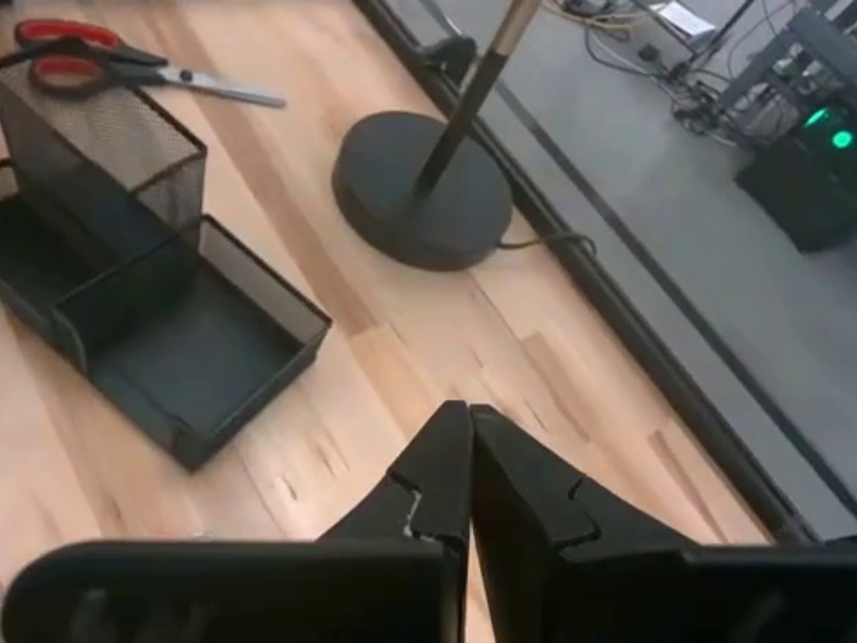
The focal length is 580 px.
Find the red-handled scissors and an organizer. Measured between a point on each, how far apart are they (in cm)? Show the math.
Red-handled scissors: pixel (72, 77), depth ~ 30.7 cm
Organizer: pixel (75, 225), depth ~ 33.6 cm
Offset in the image plane ~ 7.6 cm
Depth offset = 33.6 - 30.7 = 2.9 cm
Distance = sqrt(offset in the image plane**2 + depth offset**2) = sqrt(7.6**2 + 2.9**2) = 8.1 cm
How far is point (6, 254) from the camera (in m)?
0.338
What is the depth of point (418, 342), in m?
0.418
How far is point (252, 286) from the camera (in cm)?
36.5
